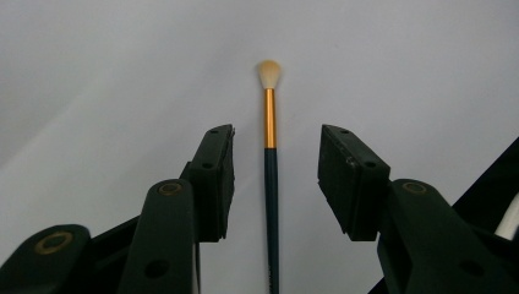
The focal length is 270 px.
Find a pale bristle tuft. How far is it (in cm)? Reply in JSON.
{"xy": [269, 69], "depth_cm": 15.7}
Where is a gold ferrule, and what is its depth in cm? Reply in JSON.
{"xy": [269, 91], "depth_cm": 15.8}
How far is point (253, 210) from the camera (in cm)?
16.3
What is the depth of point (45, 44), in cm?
15.5
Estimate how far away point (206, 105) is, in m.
0.161
